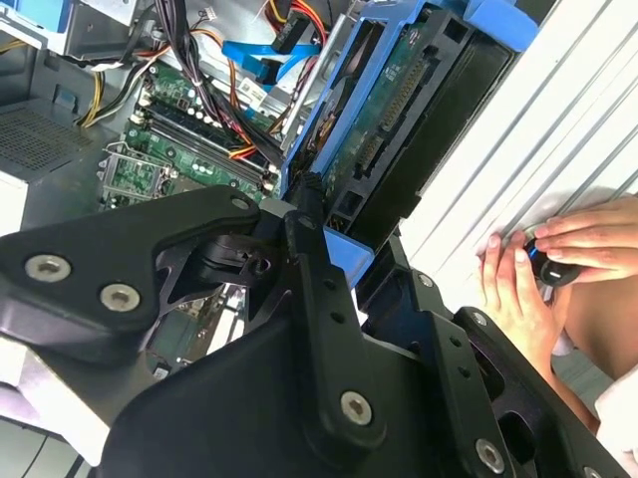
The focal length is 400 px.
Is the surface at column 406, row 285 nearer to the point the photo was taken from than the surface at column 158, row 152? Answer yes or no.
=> Yes.
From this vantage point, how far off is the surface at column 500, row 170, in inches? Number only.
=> 17.6
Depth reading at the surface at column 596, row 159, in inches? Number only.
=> 17.2
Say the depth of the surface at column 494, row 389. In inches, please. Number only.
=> 4.1
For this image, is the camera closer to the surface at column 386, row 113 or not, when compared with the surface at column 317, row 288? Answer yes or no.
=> No.
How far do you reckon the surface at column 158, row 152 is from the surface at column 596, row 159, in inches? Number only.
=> 19.1
